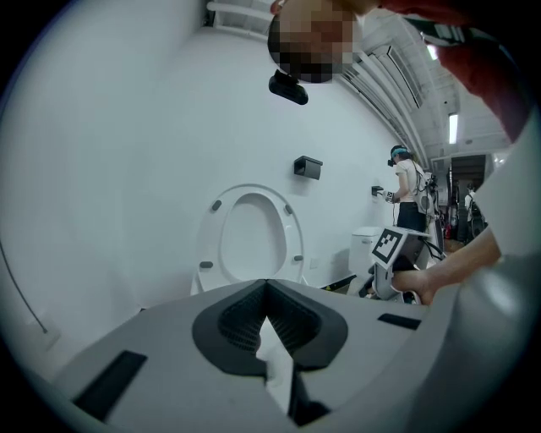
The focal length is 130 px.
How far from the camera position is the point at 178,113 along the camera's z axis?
0.535 metres

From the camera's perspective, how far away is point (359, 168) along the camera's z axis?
113.9cm

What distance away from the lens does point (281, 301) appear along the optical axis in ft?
0.273

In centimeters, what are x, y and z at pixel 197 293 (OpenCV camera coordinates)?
(-20.9, 22.3, 31.1)

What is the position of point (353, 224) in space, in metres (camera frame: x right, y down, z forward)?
(0.821, 0.077, 1.109)

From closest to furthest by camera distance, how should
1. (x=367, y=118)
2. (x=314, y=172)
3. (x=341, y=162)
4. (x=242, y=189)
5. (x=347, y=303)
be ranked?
(x=347, y=303)
(x=242, y=189)
(x=314, y=172)
(x=341, y=162)
(x=367, y=118)

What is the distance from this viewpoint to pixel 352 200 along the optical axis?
3.560 feet

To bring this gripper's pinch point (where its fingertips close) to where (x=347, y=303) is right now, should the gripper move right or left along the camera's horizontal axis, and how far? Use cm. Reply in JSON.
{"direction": "right", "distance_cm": 4.0}

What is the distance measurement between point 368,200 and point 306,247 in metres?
1.000

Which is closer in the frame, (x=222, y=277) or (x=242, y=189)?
(x=222, y=277)

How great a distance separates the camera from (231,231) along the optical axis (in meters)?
0.409

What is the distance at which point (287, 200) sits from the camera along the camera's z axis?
0.815 meters

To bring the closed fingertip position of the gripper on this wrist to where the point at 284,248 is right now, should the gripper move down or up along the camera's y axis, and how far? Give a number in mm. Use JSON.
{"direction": "down", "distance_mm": 59}

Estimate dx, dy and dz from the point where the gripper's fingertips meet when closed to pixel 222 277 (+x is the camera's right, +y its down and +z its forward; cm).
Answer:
(-14.9, 13.2, 24.3)

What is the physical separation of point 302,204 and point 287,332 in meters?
0.831

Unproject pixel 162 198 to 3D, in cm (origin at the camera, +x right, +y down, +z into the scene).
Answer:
(-54.9, -9.5, 54.4)

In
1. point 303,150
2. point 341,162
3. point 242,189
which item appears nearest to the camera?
point 242,189

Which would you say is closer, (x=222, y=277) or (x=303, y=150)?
(x=222, y=277)

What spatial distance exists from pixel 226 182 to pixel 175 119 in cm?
50.5

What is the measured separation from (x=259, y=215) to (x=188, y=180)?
447 mm

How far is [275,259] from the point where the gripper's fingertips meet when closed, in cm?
34.9

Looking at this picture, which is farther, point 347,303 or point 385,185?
point 385,185

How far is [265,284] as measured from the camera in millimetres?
99

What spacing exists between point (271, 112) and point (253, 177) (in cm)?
52.0

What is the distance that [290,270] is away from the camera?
43.4cm

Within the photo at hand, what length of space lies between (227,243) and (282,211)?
0.728 ft

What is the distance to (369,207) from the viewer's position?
4.016 feet
